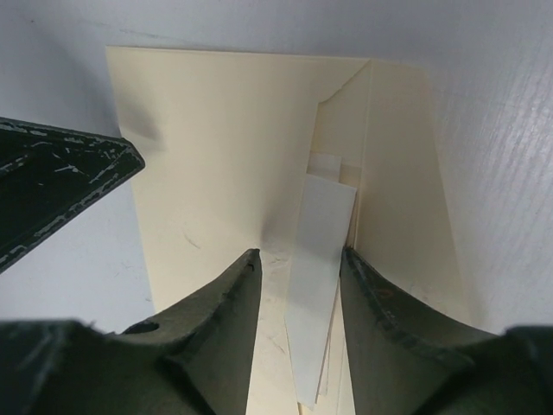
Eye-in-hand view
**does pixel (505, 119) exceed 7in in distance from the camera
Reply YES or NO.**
NO

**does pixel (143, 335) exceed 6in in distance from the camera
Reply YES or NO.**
NO

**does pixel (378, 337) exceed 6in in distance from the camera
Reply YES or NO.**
NO

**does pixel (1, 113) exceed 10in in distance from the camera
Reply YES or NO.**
NO

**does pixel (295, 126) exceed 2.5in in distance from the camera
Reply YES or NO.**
YES

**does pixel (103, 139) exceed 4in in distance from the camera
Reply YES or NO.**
YES

